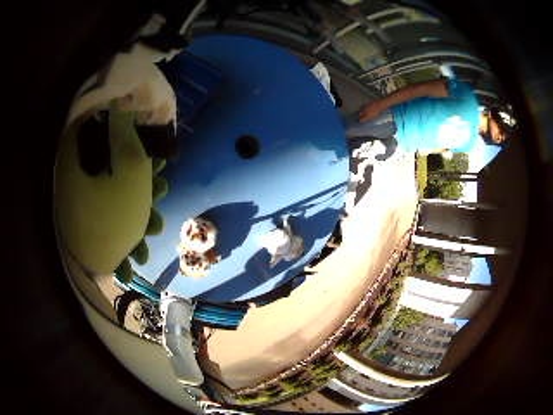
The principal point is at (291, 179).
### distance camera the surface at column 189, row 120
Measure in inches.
~9 inches

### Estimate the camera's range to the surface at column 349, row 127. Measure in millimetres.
~755 millimetres

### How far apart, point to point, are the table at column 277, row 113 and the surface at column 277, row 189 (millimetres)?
~266 millimetres

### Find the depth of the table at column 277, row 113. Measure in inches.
~16 inches

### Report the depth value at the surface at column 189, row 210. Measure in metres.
~0.29 metres

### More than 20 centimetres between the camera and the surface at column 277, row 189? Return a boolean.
true

